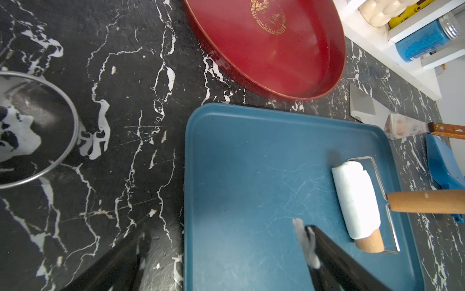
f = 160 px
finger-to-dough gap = 21.2 centimetres
